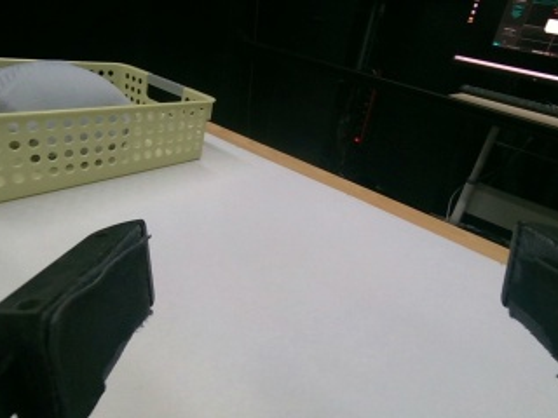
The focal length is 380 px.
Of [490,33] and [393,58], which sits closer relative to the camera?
[490,33]

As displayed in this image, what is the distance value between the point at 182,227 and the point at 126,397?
179mm

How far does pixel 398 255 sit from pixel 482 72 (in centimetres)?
143.2

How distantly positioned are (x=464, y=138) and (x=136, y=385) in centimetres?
177.6

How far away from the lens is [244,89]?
1.70m

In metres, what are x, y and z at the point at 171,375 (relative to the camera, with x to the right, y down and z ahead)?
(-0.062, 0.097, 0.222)

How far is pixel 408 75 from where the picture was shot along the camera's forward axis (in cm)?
166.4

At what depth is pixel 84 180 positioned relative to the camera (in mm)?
401

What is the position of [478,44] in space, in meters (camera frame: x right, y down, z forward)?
(0.786, -0.649, 1.451)

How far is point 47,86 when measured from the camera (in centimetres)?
40.0

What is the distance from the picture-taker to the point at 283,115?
179.8cm

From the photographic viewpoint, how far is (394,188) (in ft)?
6.58

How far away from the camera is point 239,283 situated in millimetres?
306

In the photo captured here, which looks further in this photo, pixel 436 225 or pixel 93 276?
pixel 436 225

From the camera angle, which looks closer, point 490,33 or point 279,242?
point 279,242

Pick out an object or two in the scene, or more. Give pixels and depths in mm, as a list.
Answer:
- rounded grey mound [47, 84]: 401 mm
- basket [65, 131]: 361 mm

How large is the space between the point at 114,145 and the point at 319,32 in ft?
5.34

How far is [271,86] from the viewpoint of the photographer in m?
1.76
